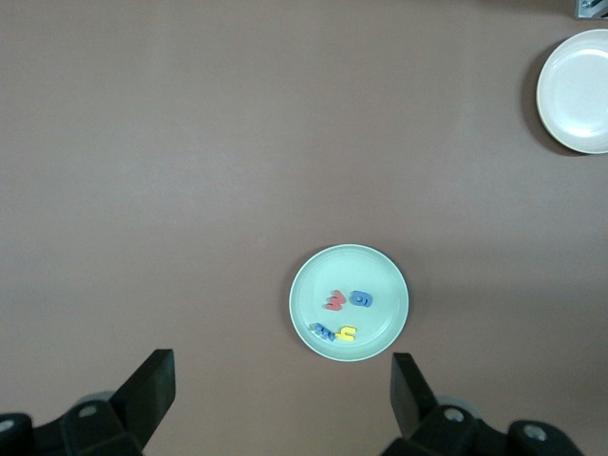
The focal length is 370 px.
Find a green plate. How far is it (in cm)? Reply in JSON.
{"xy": [349, 268], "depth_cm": 62.9}
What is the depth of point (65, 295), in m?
0.633
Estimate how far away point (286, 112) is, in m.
0.618
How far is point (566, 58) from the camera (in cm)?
60.9
